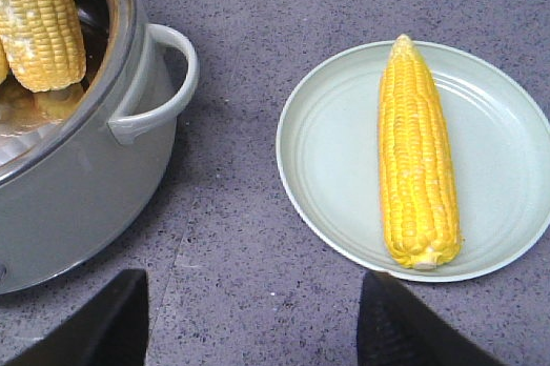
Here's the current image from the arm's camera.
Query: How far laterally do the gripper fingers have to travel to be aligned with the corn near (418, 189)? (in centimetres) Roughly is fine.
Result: 10 cm to the right
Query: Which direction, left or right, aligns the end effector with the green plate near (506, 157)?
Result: right
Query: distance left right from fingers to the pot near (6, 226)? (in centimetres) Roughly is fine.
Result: 13 cm to the left
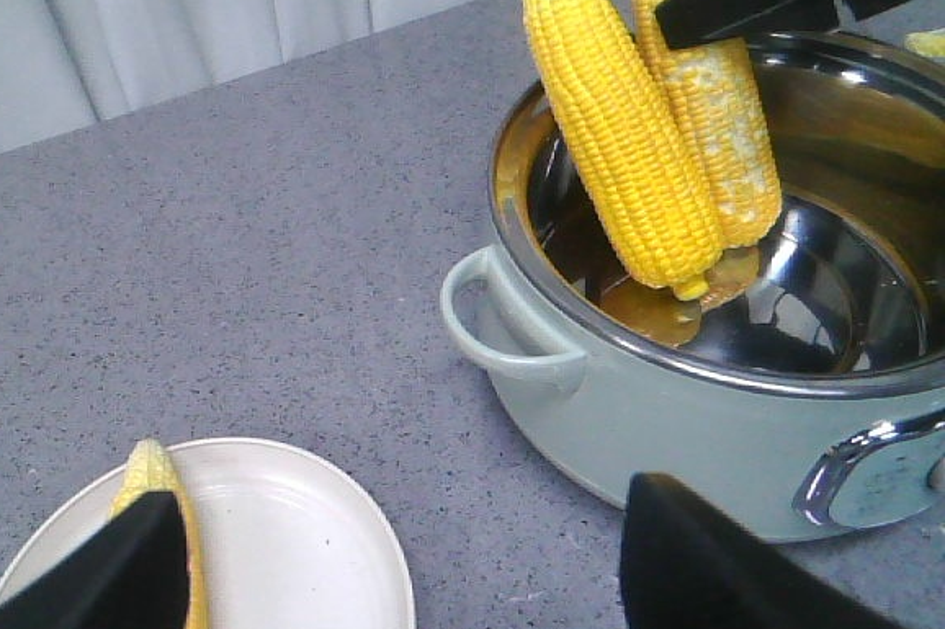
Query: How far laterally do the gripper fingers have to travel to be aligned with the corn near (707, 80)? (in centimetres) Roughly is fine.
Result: 15 cm to the right
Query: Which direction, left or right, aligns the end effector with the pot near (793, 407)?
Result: right
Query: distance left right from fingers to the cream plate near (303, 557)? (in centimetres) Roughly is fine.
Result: 5 cm to the left
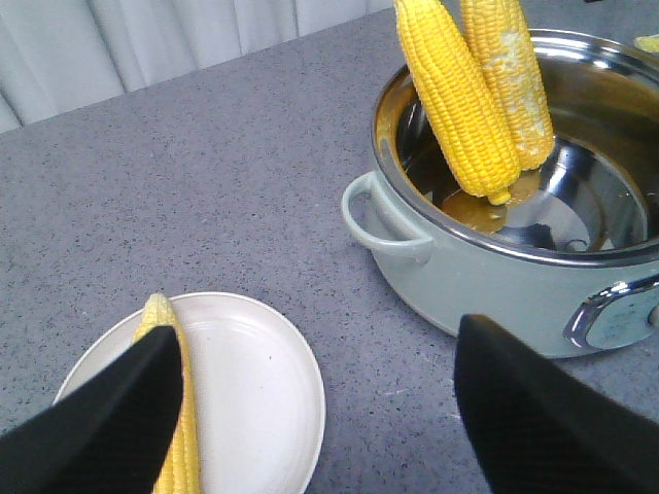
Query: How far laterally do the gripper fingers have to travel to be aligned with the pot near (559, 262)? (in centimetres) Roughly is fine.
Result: 14 cm to the right
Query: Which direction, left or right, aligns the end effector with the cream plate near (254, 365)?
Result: left
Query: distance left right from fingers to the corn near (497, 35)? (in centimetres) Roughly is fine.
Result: 14 cm to the right
